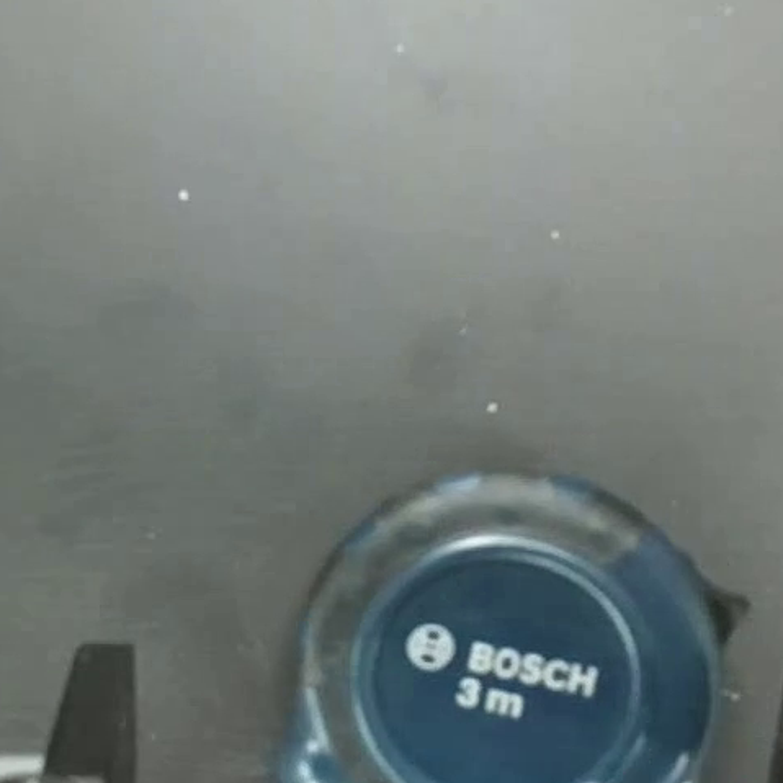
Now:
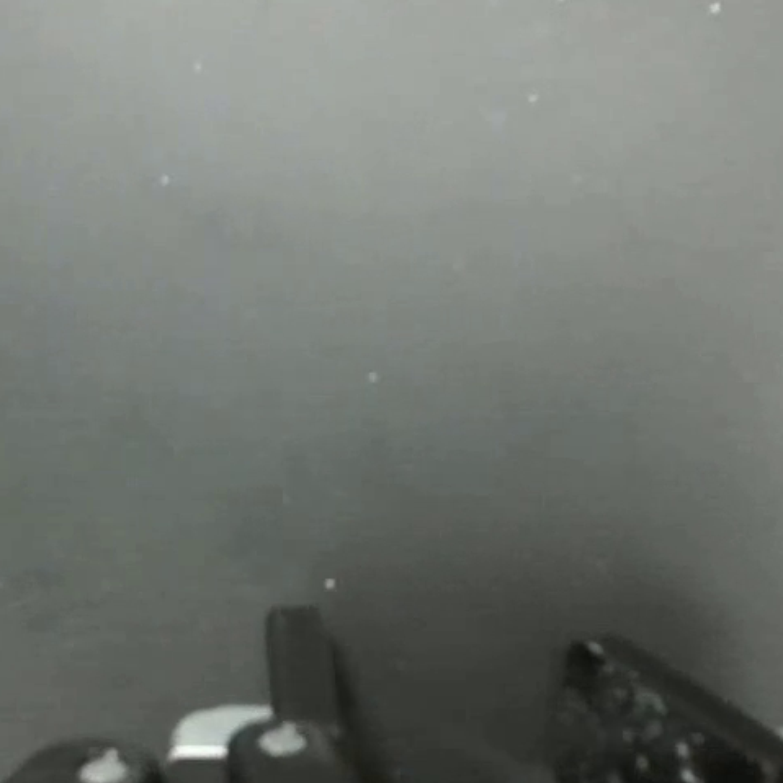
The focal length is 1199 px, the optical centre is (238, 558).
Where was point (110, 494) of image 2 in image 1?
[312, 311]
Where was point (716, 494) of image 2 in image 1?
out of view
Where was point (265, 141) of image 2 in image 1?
[489, 23]
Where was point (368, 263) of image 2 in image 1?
[564, 136]
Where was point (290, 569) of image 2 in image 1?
[459, 391]
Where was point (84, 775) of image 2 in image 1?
on the gripper
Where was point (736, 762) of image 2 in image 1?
on the gripper
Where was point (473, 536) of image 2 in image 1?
[622, 379]
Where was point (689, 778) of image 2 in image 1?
on the gripper
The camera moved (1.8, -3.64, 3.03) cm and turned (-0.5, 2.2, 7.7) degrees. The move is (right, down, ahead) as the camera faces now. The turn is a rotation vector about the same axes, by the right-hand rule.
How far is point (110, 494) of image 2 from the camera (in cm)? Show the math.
Match in image 1: (312, 311)
Lens distortion: small
Corrected for the turn = (312, 311) rotated by (0.5, -2.2, -7.7) degrees = (232, 296)
Shift in y = 296 - 494 = -198 px
Pixels from centre = 296 - 558 = -262 px
Depth = (focal length * move down - pixels from centre * move ahead) / shift = (1199 * (-3.64) - (-262) * 3.03) / (-198) = (-4364.36 - (-793.86)) / (-198) = -3570.5 / (-198) = 18.0 cm
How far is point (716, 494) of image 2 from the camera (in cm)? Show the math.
Match in image 1: out of view, so can't triangulate
Depth by eye ~ 16.5 cm
